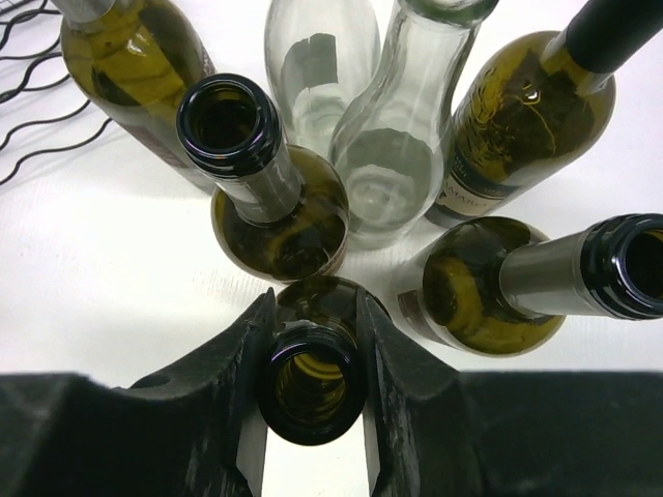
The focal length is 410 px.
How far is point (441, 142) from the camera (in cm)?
21.2
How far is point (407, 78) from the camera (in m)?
0.159
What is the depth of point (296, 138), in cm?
33.6
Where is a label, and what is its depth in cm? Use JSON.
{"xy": [468, 196], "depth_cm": 29.1}
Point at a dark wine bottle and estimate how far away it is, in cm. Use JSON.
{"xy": [491, 289], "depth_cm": 17.9}
